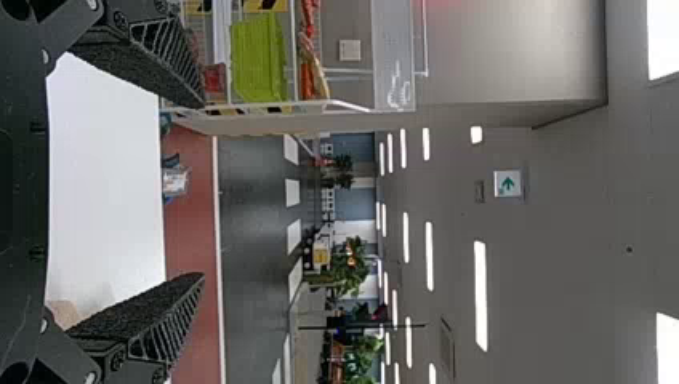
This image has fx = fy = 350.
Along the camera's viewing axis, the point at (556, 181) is 9 ft out.
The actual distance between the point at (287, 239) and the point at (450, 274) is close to 10 ft.
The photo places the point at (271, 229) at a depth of 18 ft.
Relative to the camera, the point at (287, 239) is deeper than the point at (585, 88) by 15 ft.
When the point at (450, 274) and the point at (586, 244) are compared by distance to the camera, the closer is the point at (586, 244).
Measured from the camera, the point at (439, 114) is 8 ft away.
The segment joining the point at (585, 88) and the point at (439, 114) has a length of 3 ft.
